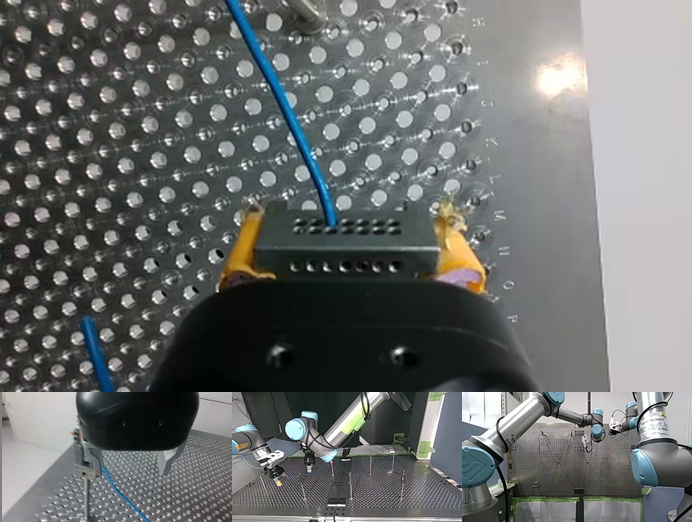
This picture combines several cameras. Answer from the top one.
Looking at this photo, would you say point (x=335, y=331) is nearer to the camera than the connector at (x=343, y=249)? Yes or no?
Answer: Yes.
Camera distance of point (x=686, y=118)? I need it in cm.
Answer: 25.4 centimetres.
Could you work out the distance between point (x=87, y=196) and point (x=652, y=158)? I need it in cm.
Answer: 31.7 centimetres.
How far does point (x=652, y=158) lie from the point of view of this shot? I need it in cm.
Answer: 26.0 centimetres.
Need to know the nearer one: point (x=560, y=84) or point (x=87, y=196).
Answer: Point (x=560, y=84).
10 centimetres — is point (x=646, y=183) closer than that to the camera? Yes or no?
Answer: No.
